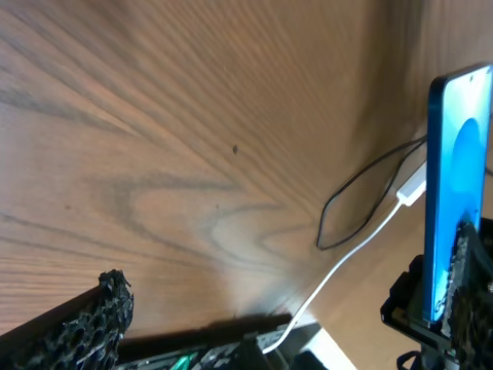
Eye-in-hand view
- How far sideways must you move the gripper to be aligned with the phone located at (461, 88)? Round it.
- 4 inches right
- The phone located at (461, 88) — depth? Round it.
- 7 inches
- Say whether I should move up or down, in my camera's view, to point at the phone located at (461, 88).
- Up
